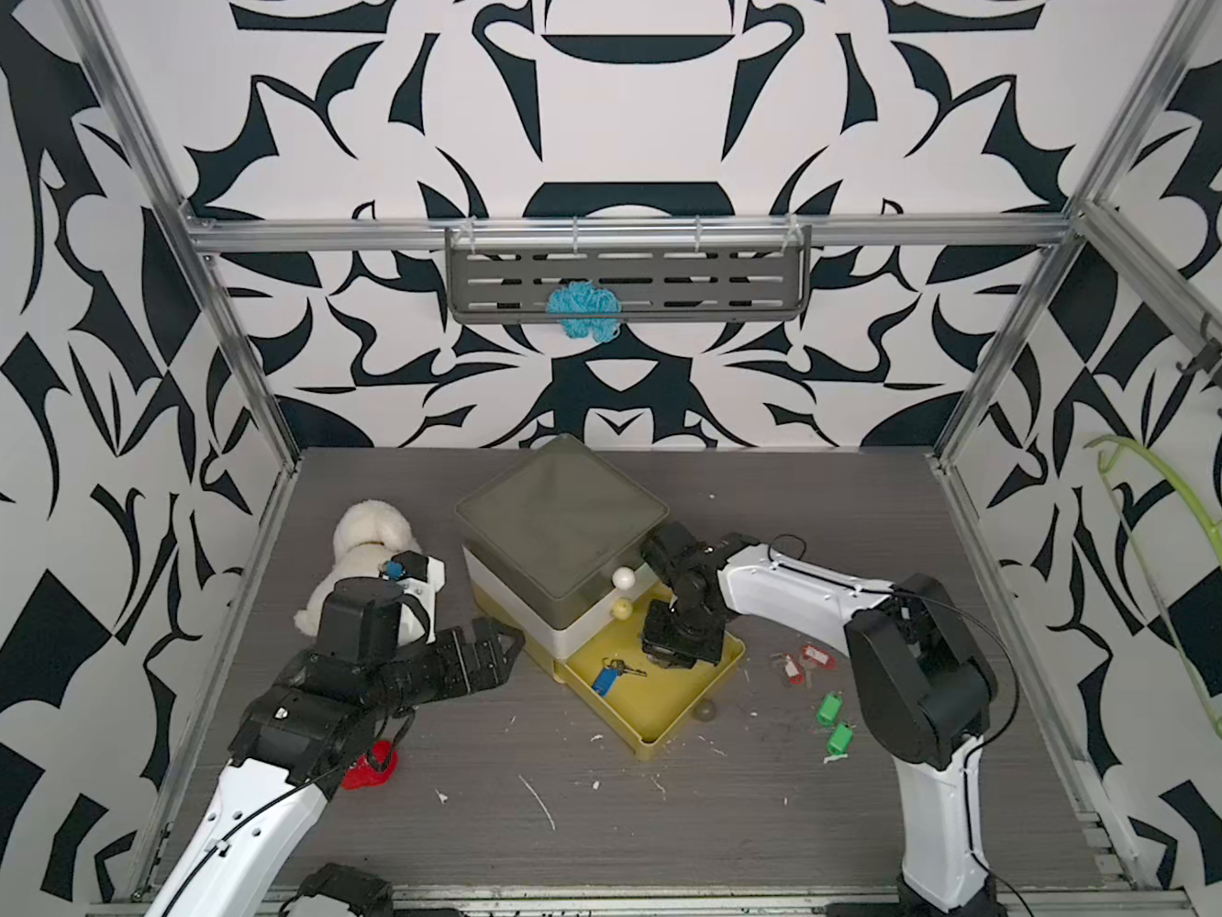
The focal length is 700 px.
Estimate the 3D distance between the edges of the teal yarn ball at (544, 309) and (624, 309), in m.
0.107
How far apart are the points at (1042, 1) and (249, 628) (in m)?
1.252
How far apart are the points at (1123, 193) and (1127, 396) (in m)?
0.263
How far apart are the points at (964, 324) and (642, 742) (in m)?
0.814
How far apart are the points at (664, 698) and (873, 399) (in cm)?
64.7
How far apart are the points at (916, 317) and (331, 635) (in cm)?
97.2
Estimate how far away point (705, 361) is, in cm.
113.5
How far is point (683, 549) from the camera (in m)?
0.804
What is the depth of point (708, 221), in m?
0.934
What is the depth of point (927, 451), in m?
1.267
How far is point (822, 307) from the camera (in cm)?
105.6
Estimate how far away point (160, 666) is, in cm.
90.6
